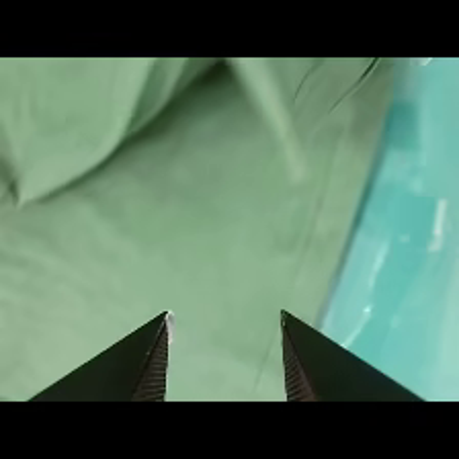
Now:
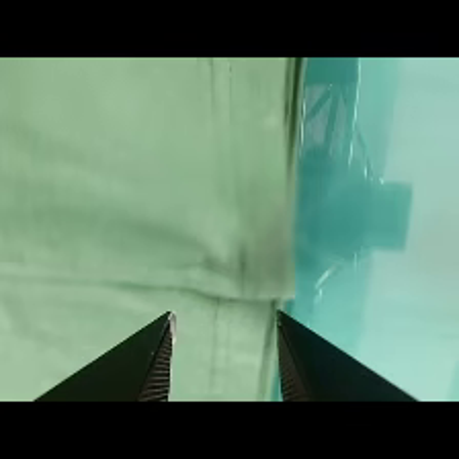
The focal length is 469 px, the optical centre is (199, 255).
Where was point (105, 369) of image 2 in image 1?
on the gripper
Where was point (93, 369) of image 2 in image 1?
on the gripper
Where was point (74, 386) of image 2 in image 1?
on the gripper
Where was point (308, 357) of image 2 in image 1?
on the gripper
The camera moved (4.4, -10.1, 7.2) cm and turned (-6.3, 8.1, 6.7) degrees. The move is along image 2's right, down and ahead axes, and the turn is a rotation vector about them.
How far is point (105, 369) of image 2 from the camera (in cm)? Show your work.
Same point in image 1: it moves with the camera, so can't triangulate
Depth by eye ≈ 12.0 cm
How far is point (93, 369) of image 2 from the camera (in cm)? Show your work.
Same point in image 1: it moves with the camera, so can't triangulate
Depth by eye ≈ 12.1 cm
